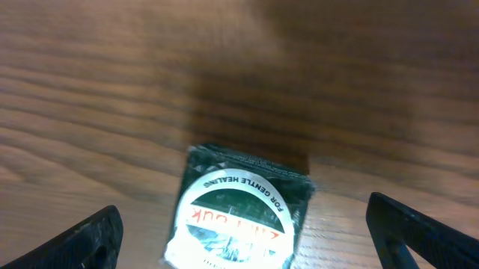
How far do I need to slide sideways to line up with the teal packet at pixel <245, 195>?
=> Seen from the wrist camera, the teal packet at pixel <245, 195> is offset from the fingertips by 0.004 m right.
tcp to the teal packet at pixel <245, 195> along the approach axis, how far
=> Counting only the direction the gripper points, the teal packet at pixel <245, 195> is ahead of the jaw tips by 0.020 m.
